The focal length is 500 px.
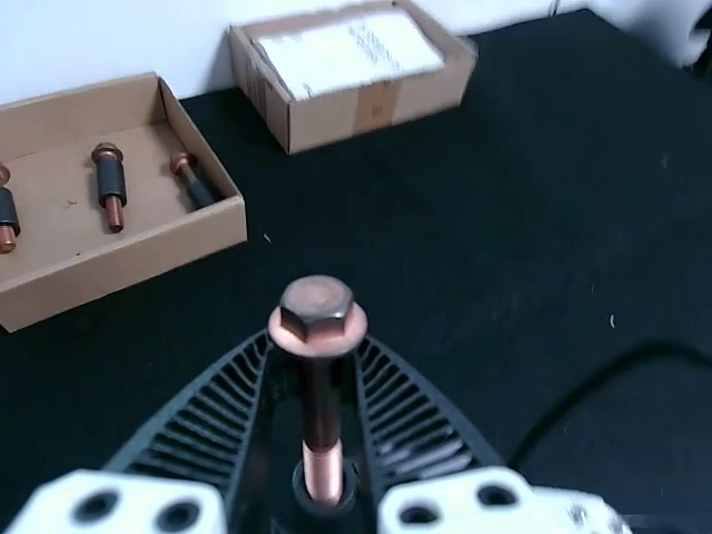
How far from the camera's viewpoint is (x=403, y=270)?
0.353 metres

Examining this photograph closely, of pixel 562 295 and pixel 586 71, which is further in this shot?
pixel 586 71

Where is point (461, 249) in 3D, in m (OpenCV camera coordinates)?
(0.085, -0.008, 0.372)

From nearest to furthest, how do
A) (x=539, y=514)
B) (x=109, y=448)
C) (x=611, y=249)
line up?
(x=539, y=514), (x=109, y=448), (x=611, y=249)

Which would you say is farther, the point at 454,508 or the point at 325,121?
the point at 325,121

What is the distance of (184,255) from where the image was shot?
0.340 meters

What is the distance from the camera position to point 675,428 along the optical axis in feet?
1.032

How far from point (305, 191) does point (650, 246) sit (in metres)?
0.279

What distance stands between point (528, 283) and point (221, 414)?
0.309m

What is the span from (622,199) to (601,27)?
0.301 m

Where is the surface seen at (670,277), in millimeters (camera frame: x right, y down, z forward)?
(249, 13, 390)

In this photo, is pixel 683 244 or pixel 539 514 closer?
pixel 539 514

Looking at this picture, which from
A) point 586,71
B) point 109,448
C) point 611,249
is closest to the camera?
point 109,448

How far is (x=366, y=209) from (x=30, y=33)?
0.289 m

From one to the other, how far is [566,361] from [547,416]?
0.141ft

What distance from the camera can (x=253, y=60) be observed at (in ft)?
1.428

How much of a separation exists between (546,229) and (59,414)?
35.5 centimetres

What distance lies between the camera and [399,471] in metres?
0.085

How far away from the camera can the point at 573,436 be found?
30.2 cm

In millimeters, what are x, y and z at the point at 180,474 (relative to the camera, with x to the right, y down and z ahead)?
(-27, 35, 83)

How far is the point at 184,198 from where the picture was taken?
0.397 meters

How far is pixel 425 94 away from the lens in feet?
1.514

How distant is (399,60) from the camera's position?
0.478 meters
